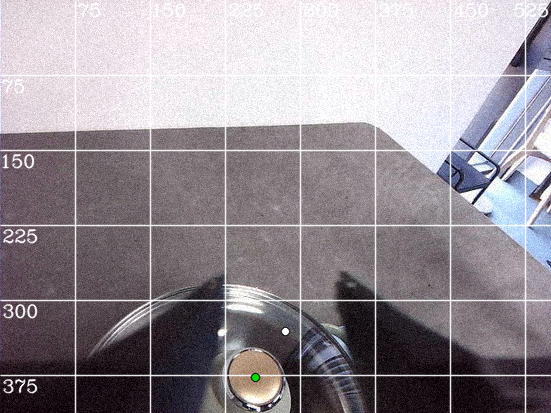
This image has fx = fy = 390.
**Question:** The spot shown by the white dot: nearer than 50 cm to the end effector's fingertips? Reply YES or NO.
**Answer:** YES

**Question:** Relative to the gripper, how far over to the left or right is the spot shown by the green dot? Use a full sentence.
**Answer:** The left/right gap between the gripper fingers and the spot shown by the green dot measures 2 cm left.

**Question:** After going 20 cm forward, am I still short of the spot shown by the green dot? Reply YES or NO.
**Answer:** NO

